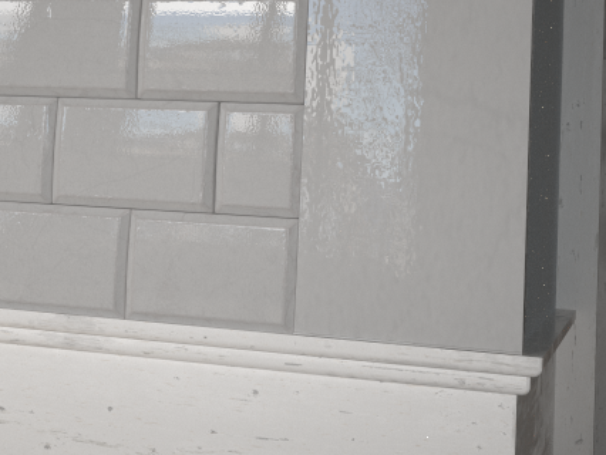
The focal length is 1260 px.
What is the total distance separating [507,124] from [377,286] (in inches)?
8.2

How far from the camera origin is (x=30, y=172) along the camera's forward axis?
4.59 ft

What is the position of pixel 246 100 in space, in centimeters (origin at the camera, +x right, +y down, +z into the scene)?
(-6, -14, 134)

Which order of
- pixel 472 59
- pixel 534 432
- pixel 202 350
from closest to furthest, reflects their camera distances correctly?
pixel 472 59 → pixel 202 350 → pixel 534 432

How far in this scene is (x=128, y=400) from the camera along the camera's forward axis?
4.59ft

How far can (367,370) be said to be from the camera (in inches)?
51.8

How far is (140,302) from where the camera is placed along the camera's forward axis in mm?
1366

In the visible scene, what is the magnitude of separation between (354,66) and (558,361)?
0.70 m

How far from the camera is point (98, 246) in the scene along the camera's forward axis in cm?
138

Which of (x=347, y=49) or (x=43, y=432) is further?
(x=43, y=432)

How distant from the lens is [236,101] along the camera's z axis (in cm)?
134

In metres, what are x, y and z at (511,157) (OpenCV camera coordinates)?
(0.21, -0.07, 1.26)

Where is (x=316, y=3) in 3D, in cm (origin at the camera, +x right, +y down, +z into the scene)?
(1, -23, 131)

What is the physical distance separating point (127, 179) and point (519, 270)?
1.40 feet

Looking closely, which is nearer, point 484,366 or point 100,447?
point 484,366

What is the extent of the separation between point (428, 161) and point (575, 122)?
1.96 feet

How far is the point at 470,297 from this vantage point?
4.19ft

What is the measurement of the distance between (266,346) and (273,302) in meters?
0.05

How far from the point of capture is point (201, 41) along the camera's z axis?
4.40 ft

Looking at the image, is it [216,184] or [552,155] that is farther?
[552,155]

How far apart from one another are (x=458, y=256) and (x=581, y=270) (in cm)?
59

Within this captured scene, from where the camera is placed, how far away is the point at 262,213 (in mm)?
1338

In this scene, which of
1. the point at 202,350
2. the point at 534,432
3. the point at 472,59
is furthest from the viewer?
the point at 534,432
